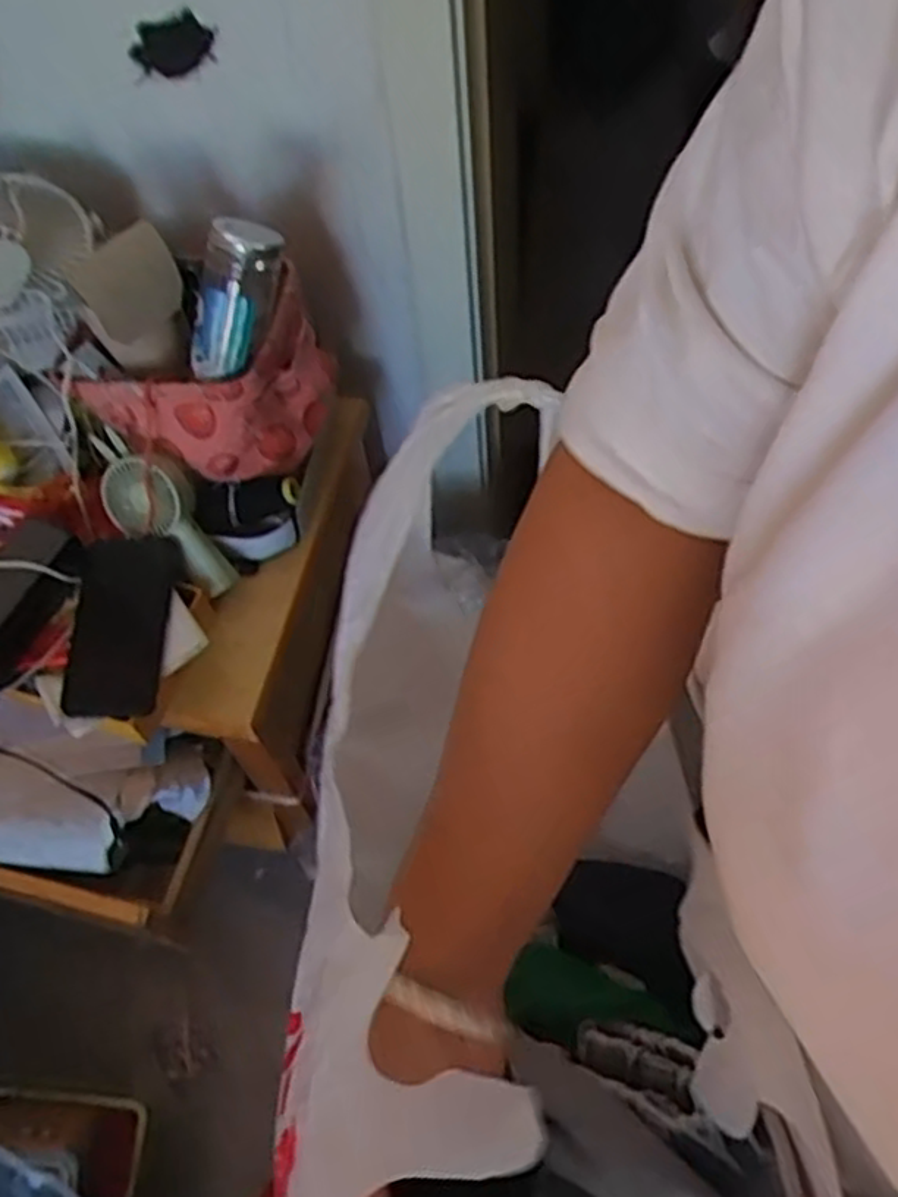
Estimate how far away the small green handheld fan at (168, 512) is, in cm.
82.8
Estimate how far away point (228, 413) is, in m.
0.77
